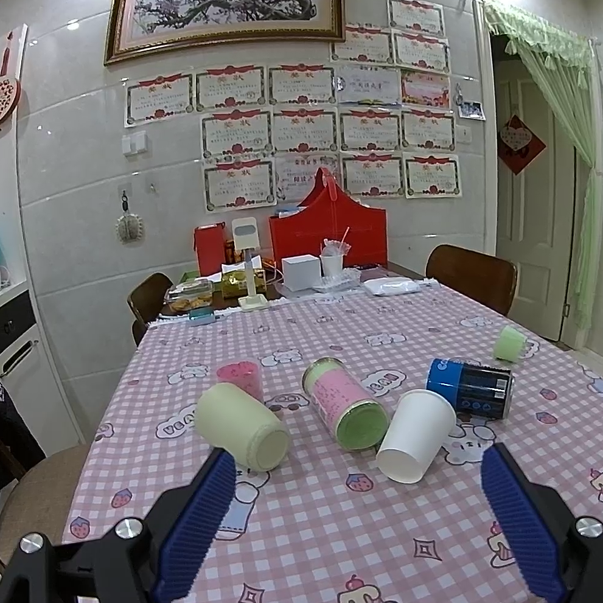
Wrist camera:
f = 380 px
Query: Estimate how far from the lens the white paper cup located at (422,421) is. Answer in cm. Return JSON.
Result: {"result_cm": 38.4}
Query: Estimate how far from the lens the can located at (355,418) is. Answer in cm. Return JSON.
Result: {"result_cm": 41.0}
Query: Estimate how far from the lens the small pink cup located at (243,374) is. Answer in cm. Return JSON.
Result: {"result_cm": 47.7}
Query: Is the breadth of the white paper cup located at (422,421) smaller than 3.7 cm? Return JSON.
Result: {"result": false}
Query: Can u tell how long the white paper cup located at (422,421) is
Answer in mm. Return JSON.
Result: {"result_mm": 105}
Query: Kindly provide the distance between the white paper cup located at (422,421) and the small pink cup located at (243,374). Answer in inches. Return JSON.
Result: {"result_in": 9.5}
